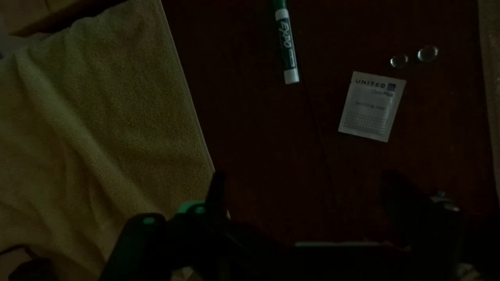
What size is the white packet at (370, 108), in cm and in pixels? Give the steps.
Actual size ≈ 7.9 cm
Endpoints: (363, 136), (379, 76)
Size in the image = sqrt((379 - 363)^2 + (136 - 76)^2) = 62 px
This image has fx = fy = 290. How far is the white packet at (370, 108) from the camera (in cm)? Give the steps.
Depth = focal length * actual size / size in the image = 290 * 7.9 / 62 = 37.0 cm
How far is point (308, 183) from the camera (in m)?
0.410
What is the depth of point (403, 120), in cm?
36.3
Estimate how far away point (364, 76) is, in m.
0.367
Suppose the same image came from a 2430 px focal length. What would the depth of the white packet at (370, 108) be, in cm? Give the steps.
Depth = focal length * actual size / size in the image = 2430 * 7.9 / 62 = 309.6 cm
